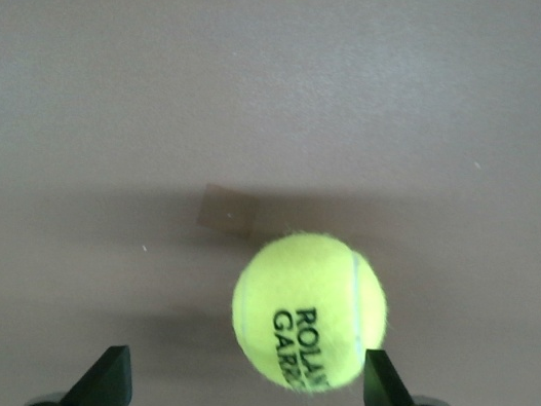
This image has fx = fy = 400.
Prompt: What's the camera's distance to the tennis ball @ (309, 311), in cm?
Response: ~14.9 centimeters.

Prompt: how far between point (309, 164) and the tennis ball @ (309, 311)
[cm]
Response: ~8.1 centimeters.

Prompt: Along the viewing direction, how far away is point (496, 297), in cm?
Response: ~20.3 centimeters.

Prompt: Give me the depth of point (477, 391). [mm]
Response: ~210 millimeters.

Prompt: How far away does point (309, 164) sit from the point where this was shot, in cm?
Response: ~20.3 centimeters.

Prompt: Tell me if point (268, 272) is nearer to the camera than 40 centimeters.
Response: Yes.

